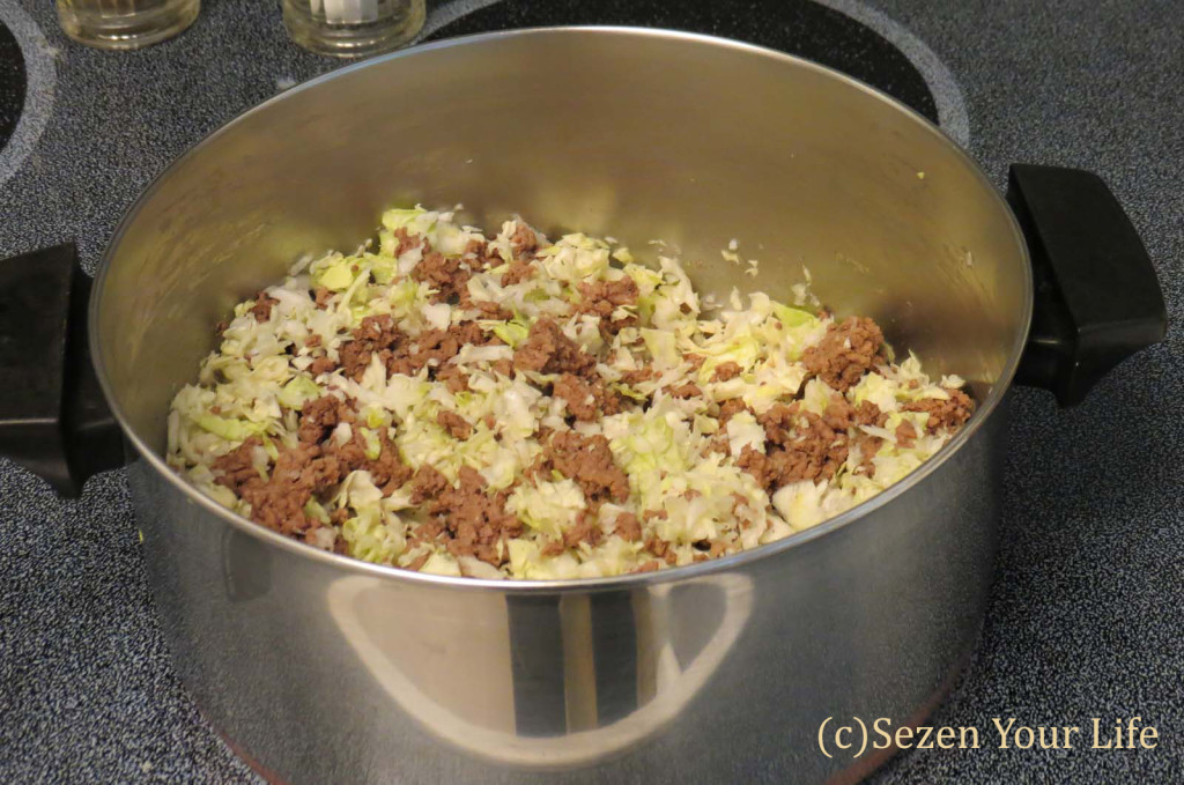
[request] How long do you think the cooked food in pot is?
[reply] approx. 10 inches
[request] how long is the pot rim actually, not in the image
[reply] approx. 9 inches
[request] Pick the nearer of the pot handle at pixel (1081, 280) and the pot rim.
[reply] the pot rim
